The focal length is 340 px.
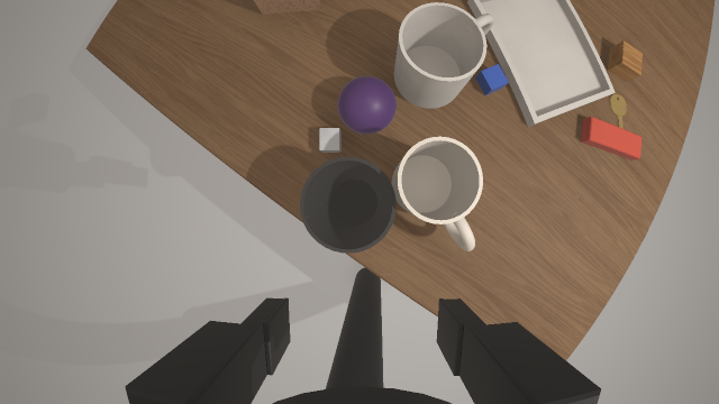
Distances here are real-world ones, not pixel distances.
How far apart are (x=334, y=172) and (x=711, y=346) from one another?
242.5 centimetres

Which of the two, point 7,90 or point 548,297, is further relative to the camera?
point 7,90

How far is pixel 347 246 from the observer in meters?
0.276

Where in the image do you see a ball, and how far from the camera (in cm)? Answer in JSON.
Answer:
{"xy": [366, 104], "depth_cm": 29.5}

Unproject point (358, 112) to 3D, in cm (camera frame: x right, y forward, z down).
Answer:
(-0.1, 29.9, -8.0)

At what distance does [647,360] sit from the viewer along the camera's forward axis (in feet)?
3.761

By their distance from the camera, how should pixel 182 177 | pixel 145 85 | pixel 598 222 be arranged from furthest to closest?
pixel 182 177 > pixel 145 85 > pixel 598 222

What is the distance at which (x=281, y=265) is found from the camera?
48.13 inches

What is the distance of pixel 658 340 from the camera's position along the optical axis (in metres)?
1.141

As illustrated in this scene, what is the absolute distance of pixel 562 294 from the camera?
0.343 metres

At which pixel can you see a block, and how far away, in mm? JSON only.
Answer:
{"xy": [330, 140], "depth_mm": 335}

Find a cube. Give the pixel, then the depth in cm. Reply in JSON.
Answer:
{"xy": [491, 80], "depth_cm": 32.0}

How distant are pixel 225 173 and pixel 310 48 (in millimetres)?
987

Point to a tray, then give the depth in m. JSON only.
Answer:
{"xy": [545, 55], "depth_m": 0.335}

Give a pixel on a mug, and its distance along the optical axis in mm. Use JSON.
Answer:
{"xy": [438, 53], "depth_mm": 341}

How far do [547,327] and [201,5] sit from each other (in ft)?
1.922

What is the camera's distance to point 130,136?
1.247 metres

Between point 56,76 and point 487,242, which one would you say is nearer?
point 487,242

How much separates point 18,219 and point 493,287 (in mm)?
2375

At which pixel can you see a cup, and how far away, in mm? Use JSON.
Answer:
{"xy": [347, 204], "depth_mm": 350}

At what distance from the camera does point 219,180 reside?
4.028 feet

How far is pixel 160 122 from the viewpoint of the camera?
123.7cm

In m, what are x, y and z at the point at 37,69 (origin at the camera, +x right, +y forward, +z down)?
(-1.917, 1.283, -0.793)
